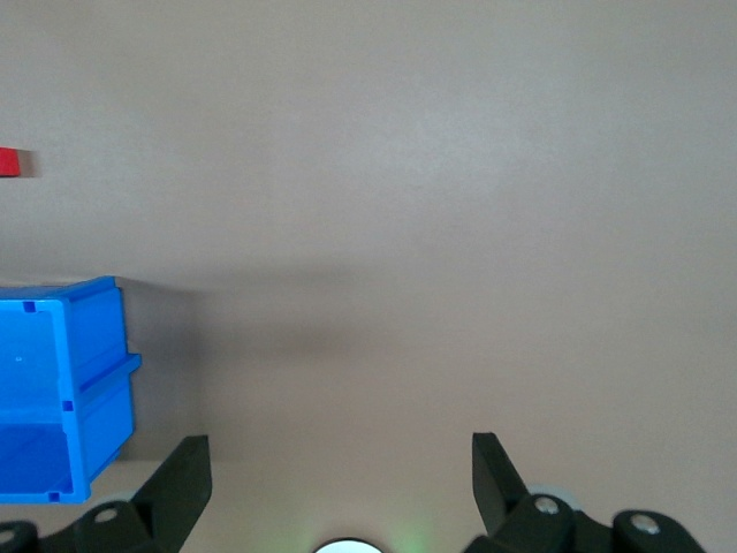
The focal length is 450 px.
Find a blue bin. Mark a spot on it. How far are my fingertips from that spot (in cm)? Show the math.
Where the fingertips would meet: at (341, 440), depth ≈ 16.4 cm
Blue bin: at (67, 365), depth ≈ 48.6 cm
Ahead = object depth - fingertip depth = 48.6 - 16.4 = 32.2 cm
Right of the fingertips ≈ -32.4 cm
Down from the fingertips ≈ 3.6 cm
Straight-line distance = √(ahead² + right² + down²) = √(32.2² + (-32.4)² + 3.6²) = 45.8 cm
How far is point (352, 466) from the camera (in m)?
0.678
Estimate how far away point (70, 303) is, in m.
0.509
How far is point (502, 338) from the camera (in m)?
0.641
